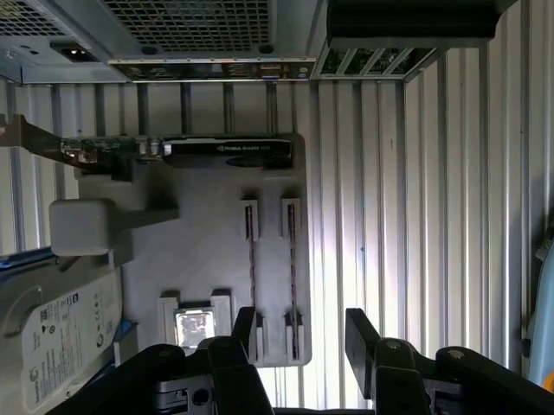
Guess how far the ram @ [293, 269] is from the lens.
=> 31.0 centimeters
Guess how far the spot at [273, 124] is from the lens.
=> 31.1 centimeters
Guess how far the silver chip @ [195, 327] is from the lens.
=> 30.4 centimeters
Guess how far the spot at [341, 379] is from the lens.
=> 32.8 centimeters
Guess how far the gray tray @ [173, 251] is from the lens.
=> 30.9 centimeters
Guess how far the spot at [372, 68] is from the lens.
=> 28.0 centimeters
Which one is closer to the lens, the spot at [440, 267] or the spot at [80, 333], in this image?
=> The spot at [80, 333]
